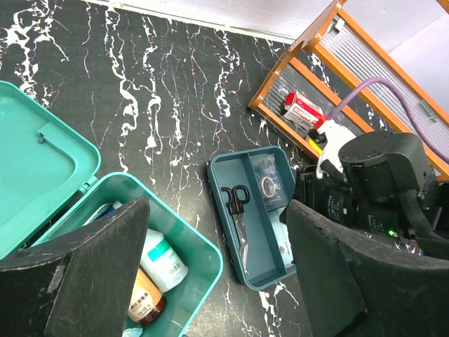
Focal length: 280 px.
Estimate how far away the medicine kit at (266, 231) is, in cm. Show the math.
Physical span ~ 21.6 cm
Edges: (243, 151), (281, 279)
Span in pixels = sqrt((281 - 243)**2 + (279 - 151)**2) = 134 px
Depth = focal length * physical span / span in pixels = 280 * 21.6 / 134 = 45.1 cm
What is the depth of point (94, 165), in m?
0.277
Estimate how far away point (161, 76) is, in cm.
47.3
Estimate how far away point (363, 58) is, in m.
0.487
